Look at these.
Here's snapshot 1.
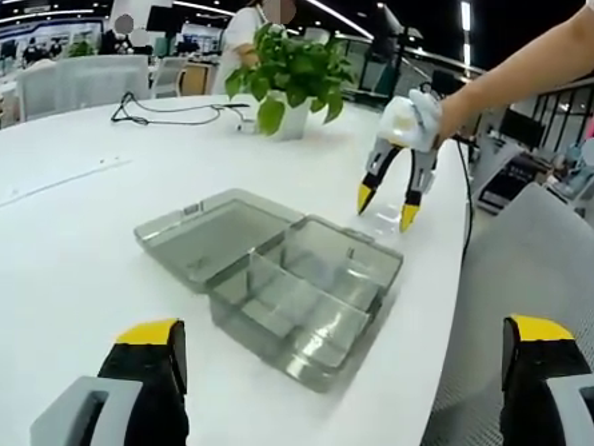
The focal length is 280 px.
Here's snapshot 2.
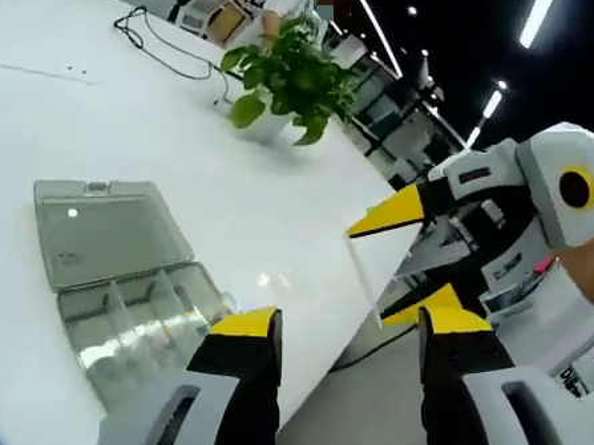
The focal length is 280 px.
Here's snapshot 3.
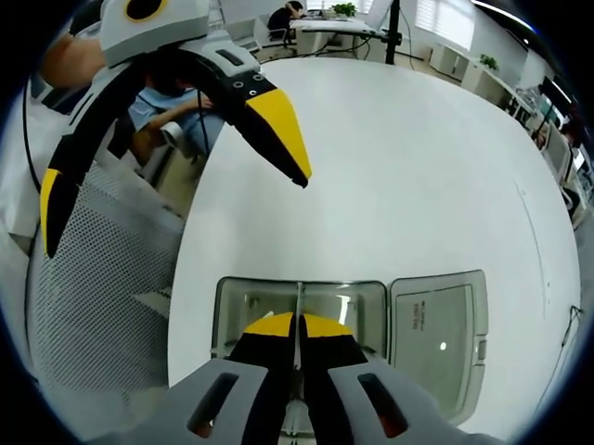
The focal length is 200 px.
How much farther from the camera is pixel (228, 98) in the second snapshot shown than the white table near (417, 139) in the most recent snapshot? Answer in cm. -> 52.0
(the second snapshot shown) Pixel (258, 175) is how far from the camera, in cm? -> 59.1
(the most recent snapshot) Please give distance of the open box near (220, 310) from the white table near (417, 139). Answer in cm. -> 32.8
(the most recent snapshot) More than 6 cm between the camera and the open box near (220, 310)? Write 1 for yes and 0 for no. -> 1
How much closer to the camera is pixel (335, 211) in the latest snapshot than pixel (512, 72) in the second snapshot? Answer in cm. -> 232.1
